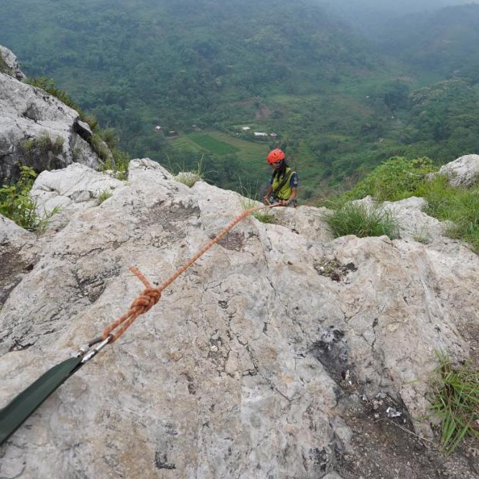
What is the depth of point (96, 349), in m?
2.074
